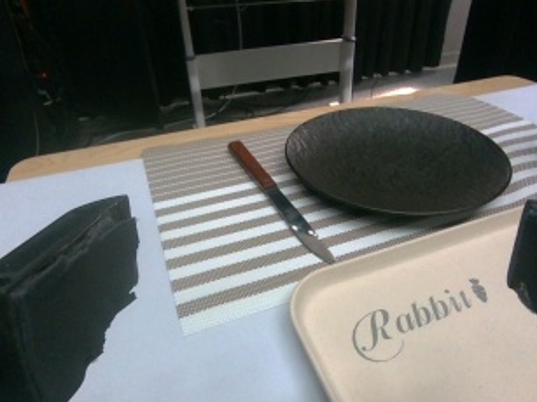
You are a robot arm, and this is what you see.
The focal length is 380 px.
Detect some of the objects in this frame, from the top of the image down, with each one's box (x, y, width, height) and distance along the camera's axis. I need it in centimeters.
black round plate: [285, 107, 228, 108], 38.0 cm
knife with wooden handle: [227, 142, 109, 122], 31.1 cm

